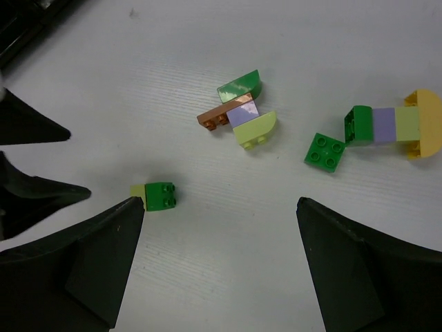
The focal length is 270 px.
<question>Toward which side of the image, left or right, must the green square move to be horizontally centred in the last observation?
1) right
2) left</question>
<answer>2</answer>
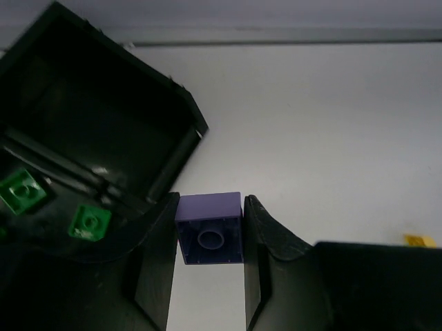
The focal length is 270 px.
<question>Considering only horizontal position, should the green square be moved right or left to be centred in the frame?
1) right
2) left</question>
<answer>1</answer>
